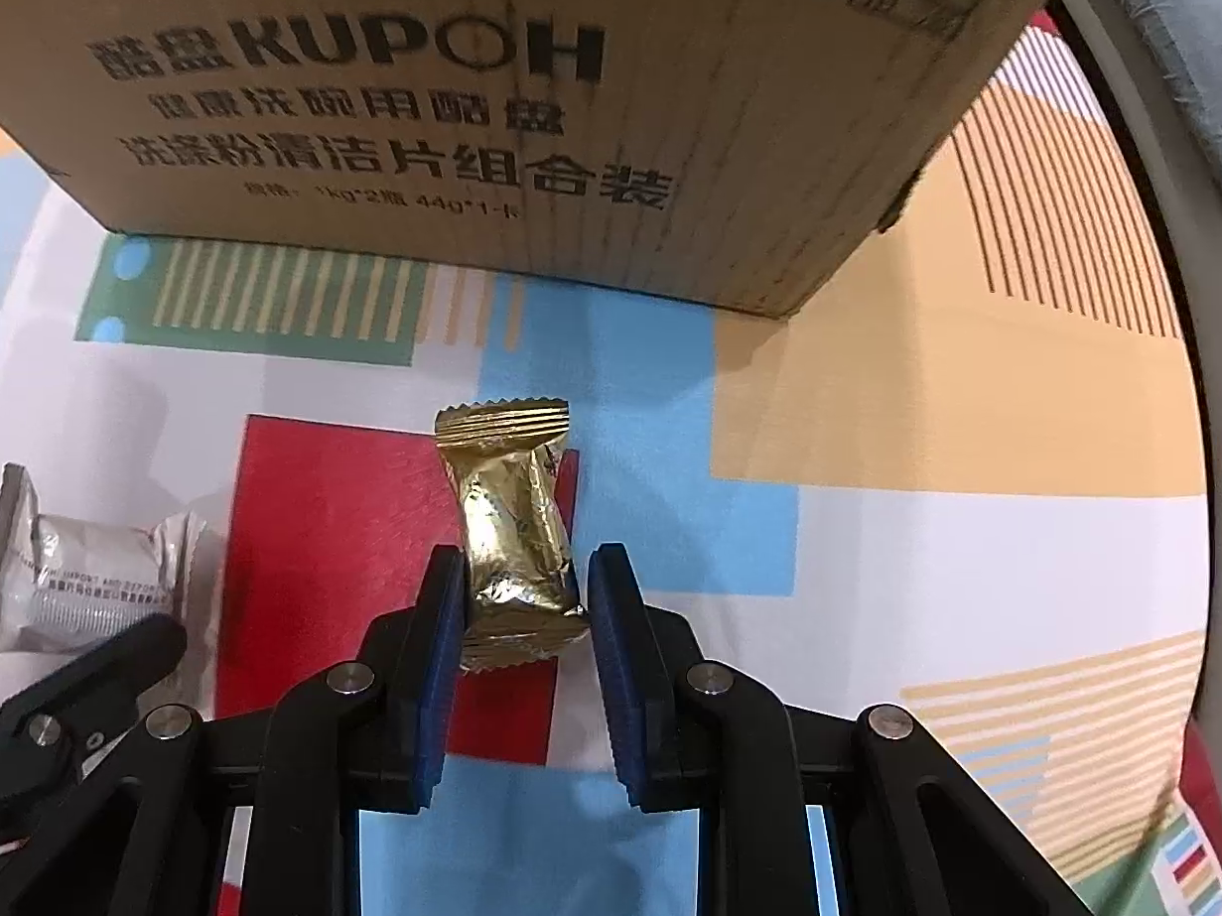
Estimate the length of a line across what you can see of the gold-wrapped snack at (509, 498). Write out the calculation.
Real span ≈ 5.5 cm
Edges: (499, 402), (527, 661)
Apparent span = sqrt((527 - 499)^2 + (661 - 402)^2) = 261 px
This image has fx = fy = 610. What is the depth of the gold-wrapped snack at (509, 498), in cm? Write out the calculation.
Distance from the camera = focal length * real span / apparent span = 610 * 5.5 / 261 = 12.9 cm
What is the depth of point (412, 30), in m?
0.08
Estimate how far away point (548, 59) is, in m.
0.09
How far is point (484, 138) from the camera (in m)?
0.11
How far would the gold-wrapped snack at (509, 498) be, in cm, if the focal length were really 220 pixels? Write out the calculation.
Distance from the camera = focal length * real span / apparent span = 220 * 5.5 / 261 = 4.6 cm
